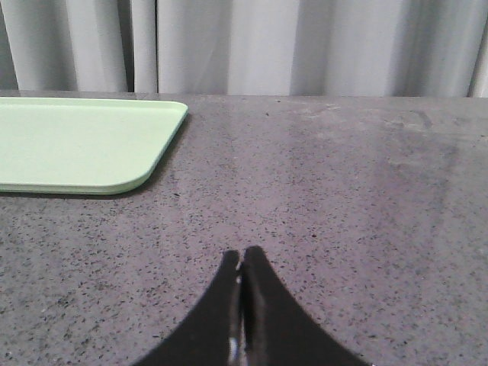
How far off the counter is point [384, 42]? 3.4 inches
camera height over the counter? 6.3 inches
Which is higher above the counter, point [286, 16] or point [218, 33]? point [286, 16]
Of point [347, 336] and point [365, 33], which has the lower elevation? point [347, 336]
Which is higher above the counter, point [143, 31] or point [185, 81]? point [143, 31]
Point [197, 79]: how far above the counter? 0.8 inches
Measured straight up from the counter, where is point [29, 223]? 0.0 inches
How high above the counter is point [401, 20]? 4.7 inches
